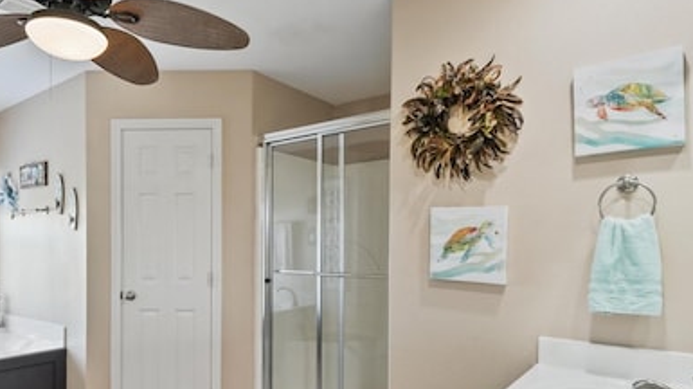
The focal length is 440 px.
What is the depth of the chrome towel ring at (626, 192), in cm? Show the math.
Edges: (597, 198), (657, 198)
Physical size ≈ 20.2 cm
Size in pixels = 657 - 597 = 60 px
Distance = focal length × physical size / size in pixels = 440 × 20.2 / 60 = 148.1 cm
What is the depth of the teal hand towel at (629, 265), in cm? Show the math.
Edges: (626, 218), (626, 315)
Physical size ≈ 31.8 cm
Size in pixels = 315 - 218 = 97 px
Distance = focal length × physical size / size in pixels = 440 × 31.8 / 97 = 144.2 cm
